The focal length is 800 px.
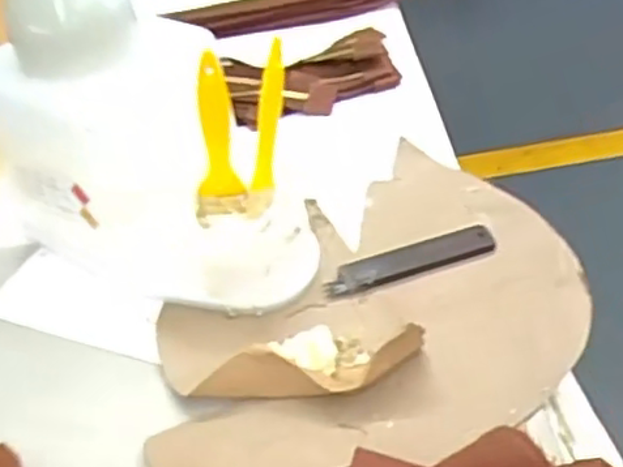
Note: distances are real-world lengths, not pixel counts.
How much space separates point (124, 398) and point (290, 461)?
129 millimetres

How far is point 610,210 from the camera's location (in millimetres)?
1934

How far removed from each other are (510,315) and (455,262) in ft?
0.198

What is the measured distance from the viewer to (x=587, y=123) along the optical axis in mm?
2706

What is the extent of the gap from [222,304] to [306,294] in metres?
0.061

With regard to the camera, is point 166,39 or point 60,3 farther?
point 166,39

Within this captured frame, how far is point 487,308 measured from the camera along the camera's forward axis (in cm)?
56.6

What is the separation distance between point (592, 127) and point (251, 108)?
2229mm

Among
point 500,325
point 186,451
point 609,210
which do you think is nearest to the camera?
point 186,451

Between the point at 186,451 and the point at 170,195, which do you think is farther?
the point at 170,195

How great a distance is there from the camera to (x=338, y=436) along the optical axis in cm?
49.8

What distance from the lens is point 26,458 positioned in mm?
510

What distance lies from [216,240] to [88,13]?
181 mm

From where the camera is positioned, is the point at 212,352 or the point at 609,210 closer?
the point at 212,352

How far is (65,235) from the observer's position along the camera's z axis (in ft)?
2.055

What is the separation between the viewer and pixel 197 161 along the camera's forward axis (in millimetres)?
608

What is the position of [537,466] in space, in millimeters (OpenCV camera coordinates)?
(132, 136, 472)

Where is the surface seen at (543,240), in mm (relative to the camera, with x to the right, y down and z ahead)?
(174, 5, 607)

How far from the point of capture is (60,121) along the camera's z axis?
555mm

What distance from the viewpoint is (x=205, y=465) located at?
1.584 feet

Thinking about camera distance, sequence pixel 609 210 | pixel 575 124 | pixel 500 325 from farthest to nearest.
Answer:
pixel 575 124, pixel 609 210, pixel 500 325

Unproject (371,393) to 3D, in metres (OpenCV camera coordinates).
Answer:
(0.039, 0.103, 0.518)

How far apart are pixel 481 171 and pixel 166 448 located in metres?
1.549
